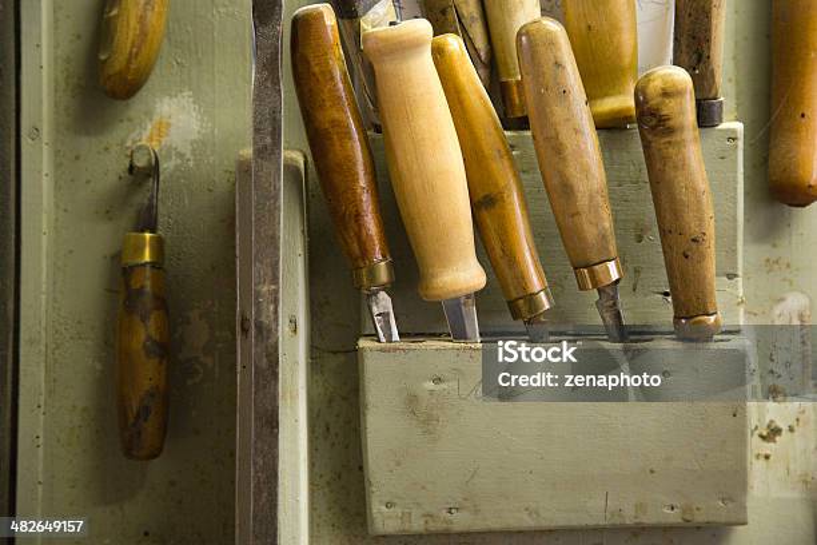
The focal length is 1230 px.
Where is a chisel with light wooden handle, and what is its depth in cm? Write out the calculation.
Position in the image: (570, 164)
Edges: (535, 20), (616, 341)
Size in pixels = sqrt((616 - 535)^2 + (341 - 20)^2) = 331 px
Physical size: about 14.5 cm
Depth = focal length * physical size / size in pixels = 1230 * 14.5 / 331 = 53.9 cm
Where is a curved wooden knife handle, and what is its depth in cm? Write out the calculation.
Position in the image: (493, 179)
Edges: (447, 35), (533, 315)
Size in pixels = sqrt((533 - 447)^2 + (315 - 35)^2) = 293 px
Physical size: about 13.1 cm
Depth = focal length * physical size / size in pixels = 1230 * 13.1 / 293 = 55.0 cm
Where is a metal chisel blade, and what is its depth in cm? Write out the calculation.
Position in the image: (612, 313)
Edges: (605, 286), (618, 341)
Size in pixels = sqrt((618 - 605)^2 + (341 - 286)^2) = 57 px
Physical size: about 2.6 cm
Depth = focal length * physical size / size in pixels = 1230 * 2.6 / 57 = 56.1 cm
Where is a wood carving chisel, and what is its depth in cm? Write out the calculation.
Position in the image: (427, 171)
Edges: (395, 24), (465, 339)
Size in pixels = sqrt((465 - 395)^2 + (339 - 24)^2) = 323 px
Physical size: about 14.1 cm
Depth = focal length * physical size / size in pixels = 1230 * 14.1 / 323 = 53.7 cm
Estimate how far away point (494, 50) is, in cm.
58.7
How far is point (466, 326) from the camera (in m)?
0.556
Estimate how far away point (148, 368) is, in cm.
59.9
